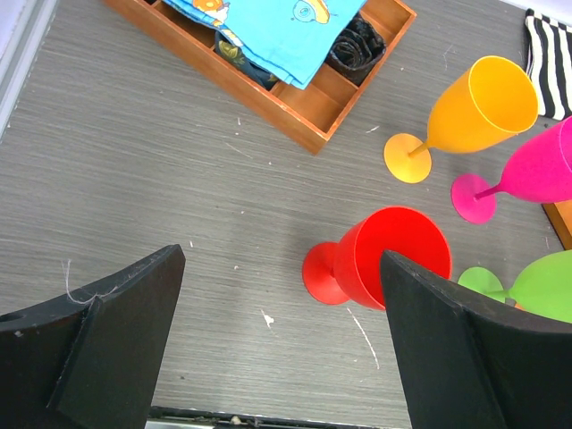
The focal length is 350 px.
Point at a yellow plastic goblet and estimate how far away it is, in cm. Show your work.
Location: (489, 106)
Edges: (385, 151), (530, 81)
Apparent span = sqrt((530 - 385)^2 + (151 - 81)^2) = 161 px
True span: about 18.0 cm
Depth = focal length * true span / apparent span = 350 * 18.0 / 161 = 39.1 cm
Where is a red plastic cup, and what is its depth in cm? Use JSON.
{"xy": [340, 272], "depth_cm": 29.4}
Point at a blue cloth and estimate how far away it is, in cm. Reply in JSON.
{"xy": [287, 36], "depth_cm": 41.1}
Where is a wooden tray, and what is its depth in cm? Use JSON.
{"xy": [292, 118], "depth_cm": 41.4}
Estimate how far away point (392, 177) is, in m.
0.48
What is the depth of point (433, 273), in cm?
11.0
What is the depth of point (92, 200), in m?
0.38
